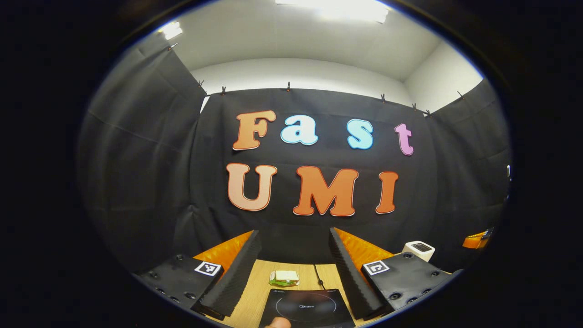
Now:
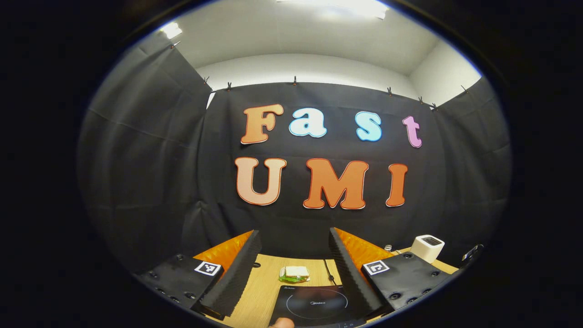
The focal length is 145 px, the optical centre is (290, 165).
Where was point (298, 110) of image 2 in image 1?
[290, 117]
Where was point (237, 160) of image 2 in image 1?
[228, 166]
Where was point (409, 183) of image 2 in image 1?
[399, 191]
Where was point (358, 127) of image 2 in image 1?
[349, 135]
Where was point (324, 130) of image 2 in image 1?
[315, 138]
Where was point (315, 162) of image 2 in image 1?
[306, 169]
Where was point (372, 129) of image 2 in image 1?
[363, 137]
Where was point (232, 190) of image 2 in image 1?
[223, 195]
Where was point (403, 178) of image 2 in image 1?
[394, 186]
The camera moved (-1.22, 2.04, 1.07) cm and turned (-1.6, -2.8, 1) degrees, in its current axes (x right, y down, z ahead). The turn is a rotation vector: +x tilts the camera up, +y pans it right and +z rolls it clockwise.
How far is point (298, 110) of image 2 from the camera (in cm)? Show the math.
Same point in image 1: (290, 117)
Lens distortion: too large to triangulate
Depth ~ 83.6 cm
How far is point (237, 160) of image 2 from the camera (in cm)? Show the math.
Same point in image 1: (228, 166)
Lens distortion: small
Corrected for the turn = (228, 166) rotated by (1.6, 2.8, -1) degrees = (236, 163)
Parallax in y = 163 - 160 = 3 px, too small to triangulate
Depth ~ 79.7 cm
